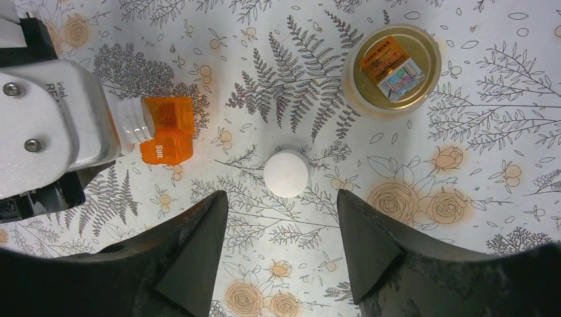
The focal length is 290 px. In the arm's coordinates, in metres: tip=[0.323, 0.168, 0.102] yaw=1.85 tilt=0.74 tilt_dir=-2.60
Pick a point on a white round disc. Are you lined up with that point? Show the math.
White round disc: pixel (287, 166)
Where the gripper would land if lowered vertically: (309, 166)
Gap right in the picture ≈ -0.018 m
Gap up in the picture ≈ -0.001 m
Picture right, in the arm's axes = (cos(yaw), sin(yaw)) = (cos(1.85), sin(1.85)) = (-0.276, 0.961)
Picture up, in the arm's axes = (-sin(yaw), cos(yaw)) = (-0.961, -0.276)
Move = gap right · picture right + gap up · picture up = -0.018 · (-0.276, 0.961) + (-0.001) · (-0.961, -0.276) = (0.006, -0.017) m
New position = tip + move = (0.323, 0.168) + (0.006, -0.017) = (0.329, 0.151) m
Length of the move = √(0.006² + (-0.017)²) = 0.018 m
Lined up (within 0.02 m)? 0.018 < 0.02, so yes
